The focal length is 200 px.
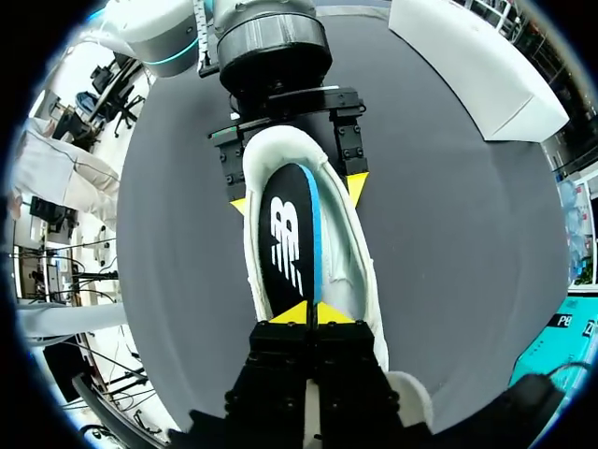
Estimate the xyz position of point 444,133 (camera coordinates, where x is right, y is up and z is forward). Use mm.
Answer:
(183, 135, 205)

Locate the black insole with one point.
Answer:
(291, 243)

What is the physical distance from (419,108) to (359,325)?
28.9cm

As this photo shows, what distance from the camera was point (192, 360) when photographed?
190mm

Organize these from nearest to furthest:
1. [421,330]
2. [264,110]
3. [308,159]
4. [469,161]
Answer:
[308,159] → [264,110] → [421,330] → [469,161]

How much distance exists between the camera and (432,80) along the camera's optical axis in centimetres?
22.0

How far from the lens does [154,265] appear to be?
215 mm

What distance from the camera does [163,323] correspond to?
20.1cm

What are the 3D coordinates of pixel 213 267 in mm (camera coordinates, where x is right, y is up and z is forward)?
(-117, -43, 206)

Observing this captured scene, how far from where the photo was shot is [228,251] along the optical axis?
0.21 meters

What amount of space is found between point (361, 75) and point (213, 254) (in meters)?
0.33

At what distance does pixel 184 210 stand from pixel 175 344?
195 mm

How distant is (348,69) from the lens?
0.23 metres

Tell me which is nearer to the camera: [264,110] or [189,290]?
[264,110]

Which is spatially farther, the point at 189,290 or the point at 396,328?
the point at 189,290

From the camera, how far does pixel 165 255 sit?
215 mm

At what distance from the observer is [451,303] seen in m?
0.18

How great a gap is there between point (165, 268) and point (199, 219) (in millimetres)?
91
